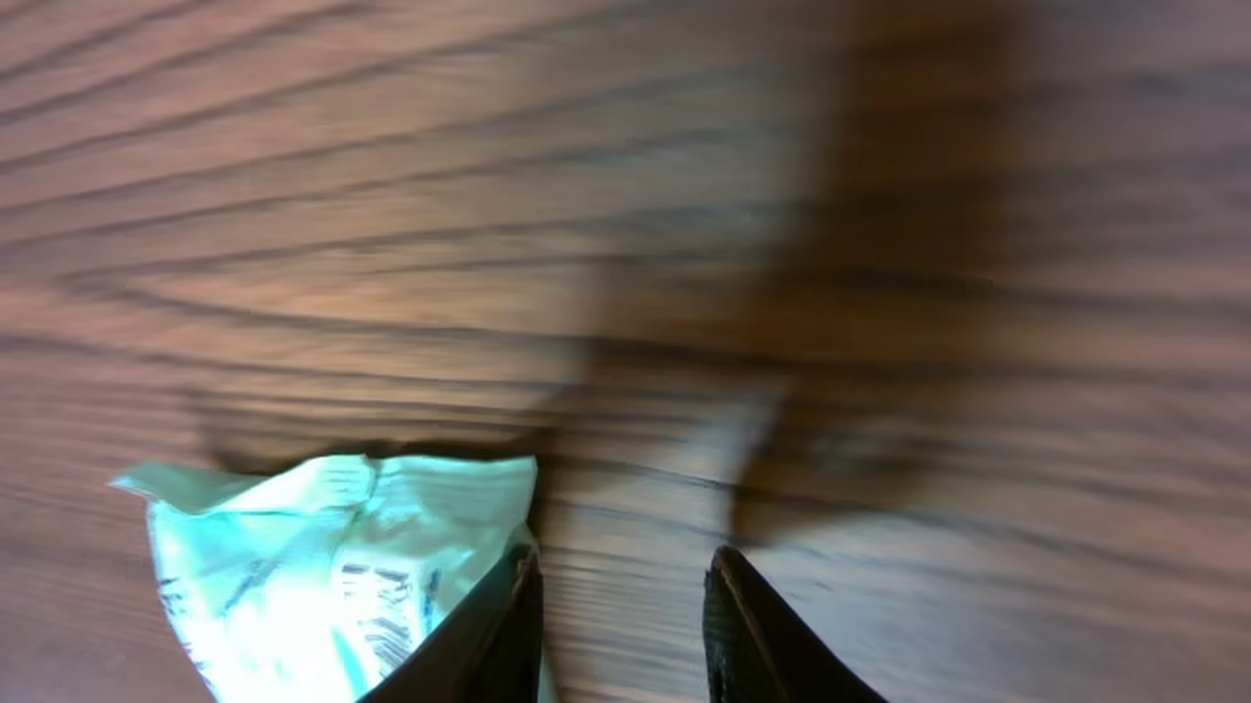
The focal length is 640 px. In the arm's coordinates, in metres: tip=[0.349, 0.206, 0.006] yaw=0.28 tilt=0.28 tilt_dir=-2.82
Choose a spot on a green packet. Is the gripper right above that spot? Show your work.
Green packet: at (319, 559)
Spot straight below the gripper: (640, 524)
Error right in the image ≈ -0.051 m
Error up in the image ≈ -0.006 m
Image right, in the arm's axes = (cos(yaw), sin(yaw)) = (cos(0.28), sin(0.28)) = (0.961, 0.276)
Image up, in the arm's axes = (-sin(yaw), cos(yaw)) = (-0.276, 0.961)
Move = error right · image right + error up · image up = -0.051 · (0.961, 0.276) + (-0.006) · (-0.276, 0.961) = (-0.047, -0.020) m
New position = tip + move = (0.349, 0.206) + (-0.047, -0.020) = (0.302, 0.186) m
Distance to move = √((-0.047)² + (-0.020)²) = 0.051 m
Lined up (within 0.02 m)? 0.051 ≥ 0.02, so no
